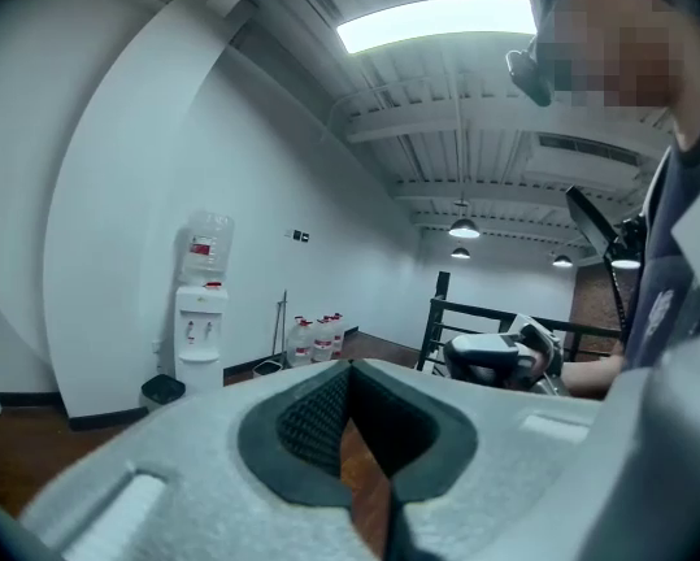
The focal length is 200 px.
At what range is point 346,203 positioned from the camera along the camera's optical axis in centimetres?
246.7

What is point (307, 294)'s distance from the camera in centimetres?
220.8

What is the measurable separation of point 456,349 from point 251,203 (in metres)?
1.670

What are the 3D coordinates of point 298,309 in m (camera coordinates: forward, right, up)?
(2.128, -0.568, -0.324)

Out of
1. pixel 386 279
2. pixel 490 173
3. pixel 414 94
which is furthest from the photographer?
pixel 386 279

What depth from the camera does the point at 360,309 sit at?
11.029 ft

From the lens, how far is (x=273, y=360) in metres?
1.924

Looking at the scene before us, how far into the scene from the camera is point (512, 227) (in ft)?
12.142

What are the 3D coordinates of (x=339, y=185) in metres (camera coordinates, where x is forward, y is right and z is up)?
(2.282, -0.132, 1.186)

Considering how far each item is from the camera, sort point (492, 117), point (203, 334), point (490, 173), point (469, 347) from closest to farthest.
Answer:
point (469, 347)
point (203, 334)
point (492, 117)
point (490, 173)

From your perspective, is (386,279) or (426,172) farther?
(386,279)

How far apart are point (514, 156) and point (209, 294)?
3.610 meters

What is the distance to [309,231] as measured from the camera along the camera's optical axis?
204.8 centimetres

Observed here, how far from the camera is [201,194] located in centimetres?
107.4

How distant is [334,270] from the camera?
100.28 inches

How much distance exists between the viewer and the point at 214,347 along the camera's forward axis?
1062 millimetres

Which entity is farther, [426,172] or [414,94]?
[426,172]

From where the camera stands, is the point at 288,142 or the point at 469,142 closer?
the point at 288,142

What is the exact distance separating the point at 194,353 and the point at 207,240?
0.674m

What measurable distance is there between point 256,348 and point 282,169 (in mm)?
1679

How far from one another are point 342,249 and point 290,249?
0.883 meters

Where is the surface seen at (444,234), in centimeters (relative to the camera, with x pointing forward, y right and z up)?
(474.2, 247.0, 117.9)

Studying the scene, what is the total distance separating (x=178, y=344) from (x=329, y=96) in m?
2.626
